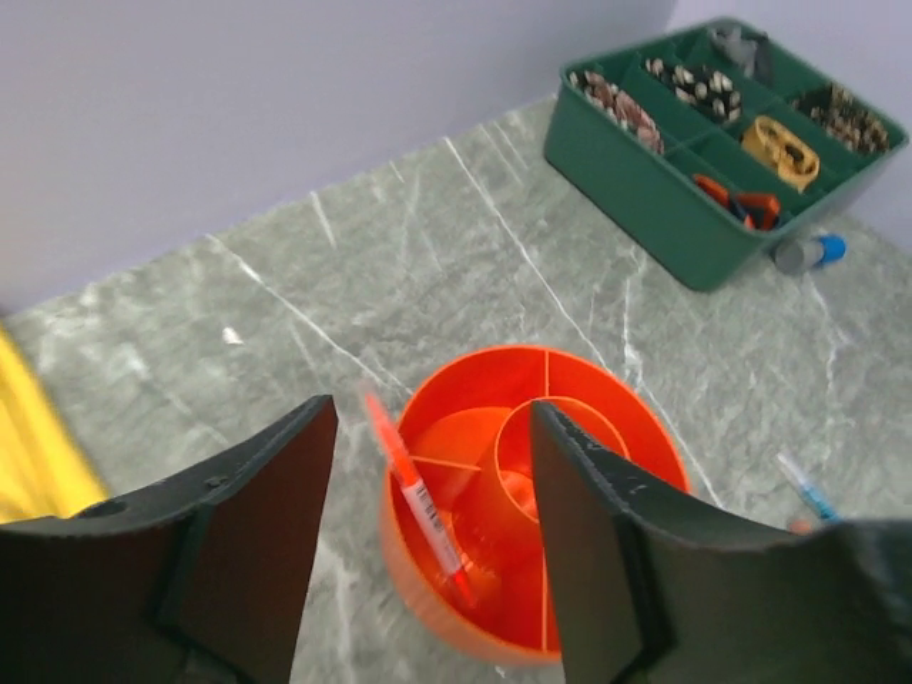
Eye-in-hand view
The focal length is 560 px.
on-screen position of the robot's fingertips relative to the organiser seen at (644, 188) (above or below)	below
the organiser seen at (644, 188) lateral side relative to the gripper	right
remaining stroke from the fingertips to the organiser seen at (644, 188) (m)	0.318
